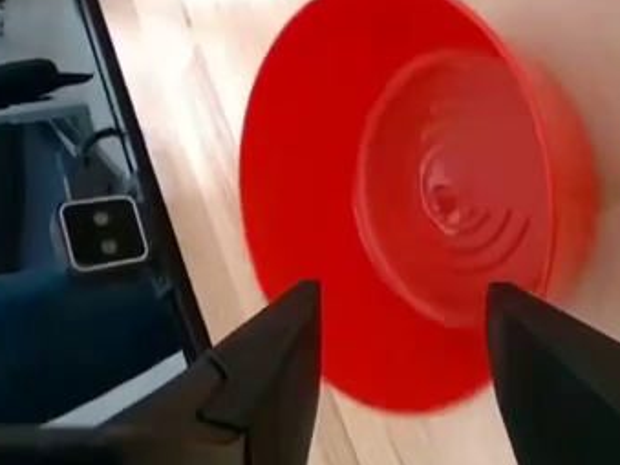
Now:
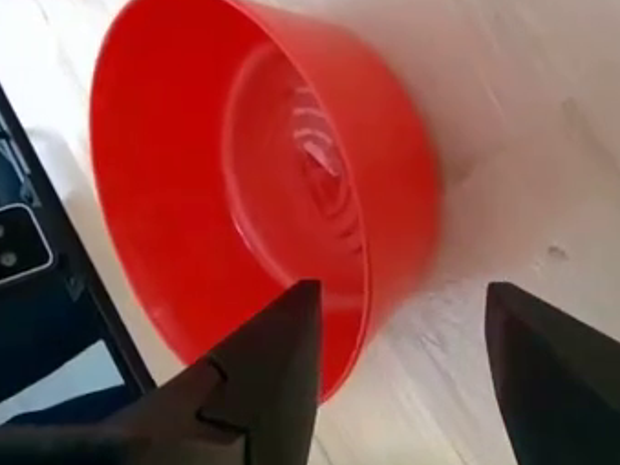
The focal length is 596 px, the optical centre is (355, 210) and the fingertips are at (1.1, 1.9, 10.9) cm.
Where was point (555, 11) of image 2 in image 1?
out of view
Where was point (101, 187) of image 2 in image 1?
[239, 180]
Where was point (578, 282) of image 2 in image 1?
out of view
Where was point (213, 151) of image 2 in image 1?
[350, 156]
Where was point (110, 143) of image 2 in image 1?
[261, 131]
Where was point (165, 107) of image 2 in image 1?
[318, 105]
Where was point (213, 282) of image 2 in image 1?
[332, 288]
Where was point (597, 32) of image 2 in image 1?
out of view
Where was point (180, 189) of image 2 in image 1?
[314, 187]
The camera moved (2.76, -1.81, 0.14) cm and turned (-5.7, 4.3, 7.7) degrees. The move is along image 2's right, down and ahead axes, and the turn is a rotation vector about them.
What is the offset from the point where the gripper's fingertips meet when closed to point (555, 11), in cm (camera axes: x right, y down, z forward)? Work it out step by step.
In image 1: out of view, so can't triangulate
Estimated depth: about 12.7 cm
Right of the camera = (x - centre x) * depth / focal length = (555 - 355) * 12.7 / 596 = 4.3 cm
Down from the camera = (y - centre y) * depth / focal length = (11 - 210) * 12.7 / 596 = -4.2 cm
Offset = (right, down, depth) - fingertips = (4.3, -4.2, 12.7) - (1.1, 1.9, 10.9) = (3.2, -6.1, 1.8) cm
Between the fingers? no
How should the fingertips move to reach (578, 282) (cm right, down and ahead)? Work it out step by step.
In image 1: out of view, so can't triangulate
Estimated depth: about 14.1 cm
Right of the camera = (x - centre x) * depth / focal length = (578 - 355) * 14.1 / 596 = 5.3 cm
Down from the camera = (y - centre y) * depth / focal length = (282 - 210) * 14.1 / 596 = 1.7 cm
Offset = (right, down, depth) - fingertips = (5.3, 1.7, 14.1) - (1.1, 1.9, 10.9) = (4.2, -0.2, 3.2) cm
Between the fingers? no
